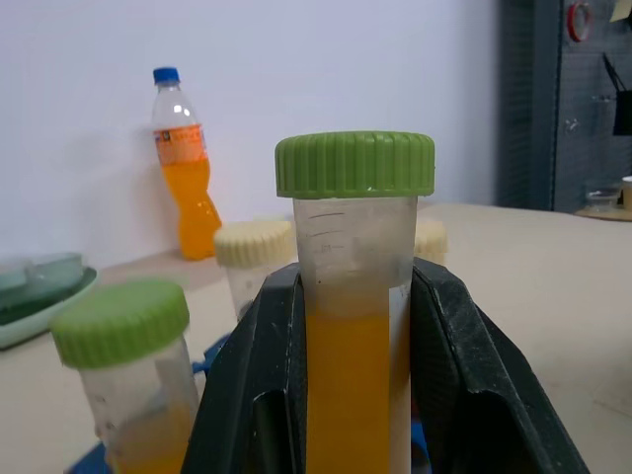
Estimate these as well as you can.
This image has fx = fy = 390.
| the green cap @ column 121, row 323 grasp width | 40 mm |
